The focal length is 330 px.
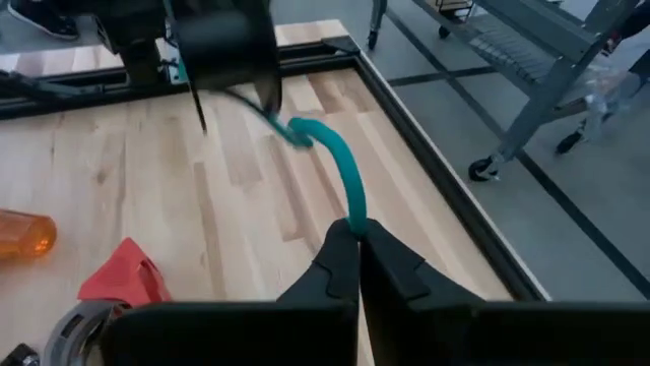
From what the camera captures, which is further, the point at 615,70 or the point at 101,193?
the point at 615,70

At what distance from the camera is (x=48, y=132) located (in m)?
0.483

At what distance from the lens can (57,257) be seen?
36.8cm

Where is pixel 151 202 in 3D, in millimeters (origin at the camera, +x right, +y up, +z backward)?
(-221, -29, -421)

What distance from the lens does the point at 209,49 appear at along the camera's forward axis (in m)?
0.135

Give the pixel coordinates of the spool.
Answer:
(229,51)

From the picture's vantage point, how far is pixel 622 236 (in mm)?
1395

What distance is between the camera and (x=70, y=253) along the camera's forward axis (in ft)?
1.218

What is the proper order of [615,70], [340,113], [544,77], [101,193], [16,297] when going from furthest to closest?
[615,70] → [544,77] → [340,113] → [101,193] → [16,297]

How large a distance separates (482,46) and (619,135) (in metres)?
1.130

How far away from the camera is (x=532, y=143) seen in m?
1.725

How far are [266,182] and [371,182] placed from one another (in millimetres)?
146

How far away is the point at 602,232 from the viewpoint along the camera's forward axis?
1.403 metres

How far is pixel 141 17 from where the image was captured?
0.453 m

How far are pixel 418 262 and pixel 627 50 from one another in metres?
3.045

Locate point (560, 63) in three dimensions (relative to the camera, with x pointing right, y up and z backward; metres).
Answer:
(0.782, 0.386, -1.079)

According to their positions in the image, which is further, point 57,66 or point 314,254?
point 57,66

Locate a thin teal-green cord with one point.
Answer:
(348, 168)

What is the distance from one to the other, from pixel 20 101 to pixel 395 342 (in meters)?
0.650
